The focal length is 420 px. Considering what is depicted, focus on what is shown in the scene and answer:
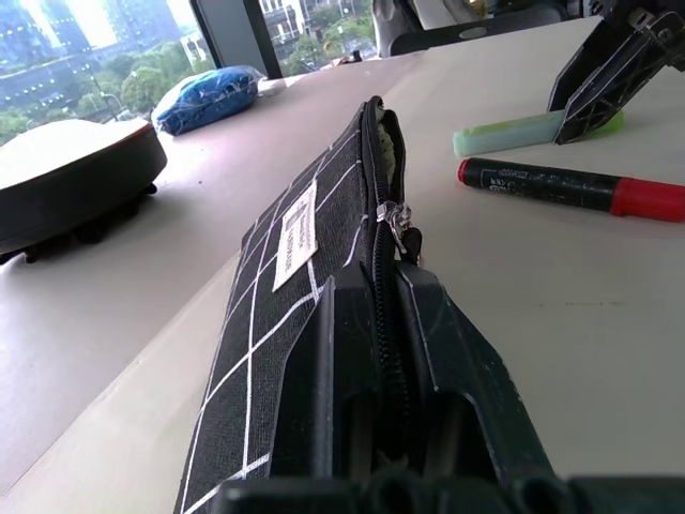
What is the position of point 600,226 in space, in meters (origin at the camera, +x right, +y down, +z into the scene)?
(0.129, -0.015, 0.211)

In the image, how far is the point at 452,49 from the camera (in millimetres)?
607

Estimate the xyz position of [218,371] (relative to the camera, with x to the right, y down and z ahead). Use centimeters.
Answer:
(-4.6, 4.2, 15.5)

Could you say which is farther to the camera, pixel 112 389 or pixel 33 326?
pixel 33 326

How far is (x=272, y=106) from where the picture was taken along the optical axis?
24.03 inches

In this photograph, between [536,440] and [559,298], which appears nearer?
[536,440]

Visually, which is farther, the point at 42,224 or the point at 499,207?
the point at 42,224

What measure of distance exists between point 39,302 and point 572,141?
0.394 metres

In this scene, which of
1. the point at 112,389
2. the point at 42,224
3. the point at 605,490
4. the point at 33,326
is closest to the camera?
the point at 605,490

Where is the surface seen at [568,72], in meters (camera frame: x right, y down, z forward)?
(0.156, -0.128, 0.292)

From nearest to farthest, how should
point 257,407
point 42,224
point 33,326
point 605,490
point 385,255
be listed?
point 605,490, point 385,255, point 257,407, point 33,326, point 42,224

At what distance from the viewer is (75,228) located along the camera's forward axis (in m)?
0.343

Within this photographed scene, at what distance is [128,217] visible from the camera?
0.395m

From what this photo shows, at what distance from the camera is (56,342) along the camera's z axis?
257mm

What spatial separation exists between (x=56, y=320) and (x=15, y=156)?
0.638 ft

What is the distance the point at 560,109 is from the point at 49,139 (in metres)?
0.447

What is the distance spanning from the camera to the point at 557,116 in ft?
0.924

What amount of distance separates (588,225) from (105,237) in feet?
1.211

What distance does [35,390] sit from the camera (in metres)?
0.225

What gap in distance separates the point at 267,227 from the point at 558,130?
206 millimetres

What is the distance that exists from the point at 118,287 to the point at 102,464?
14.6 centimetres

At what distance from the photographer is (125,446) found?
0.587ft

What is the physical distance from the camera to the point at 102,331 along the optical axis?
0.254 m
